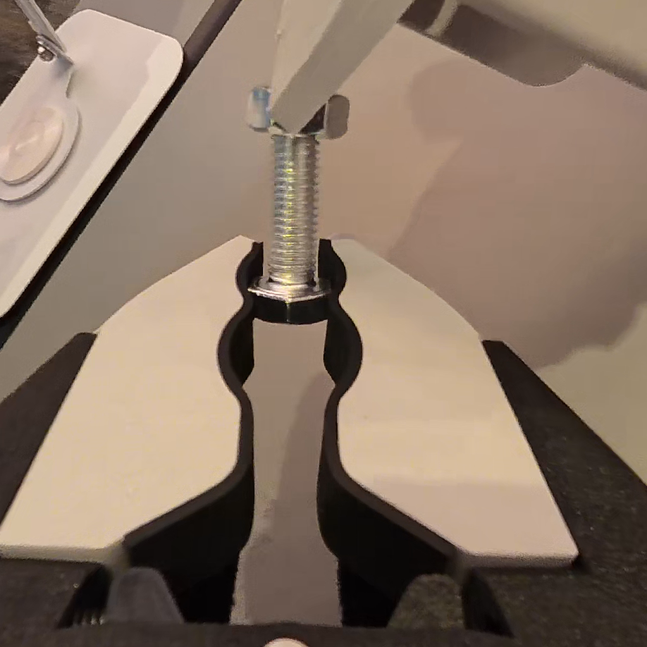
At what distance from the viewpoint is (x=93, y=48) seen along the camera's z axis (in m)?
0.39

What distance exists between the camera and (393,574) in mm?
73

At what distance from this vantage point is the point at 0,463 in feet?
0.23

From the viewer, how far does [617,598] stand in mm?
65

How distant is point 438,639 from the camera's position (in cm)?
5.5

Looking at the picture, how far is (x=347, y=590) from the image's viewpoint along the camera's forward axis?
213 millimetres
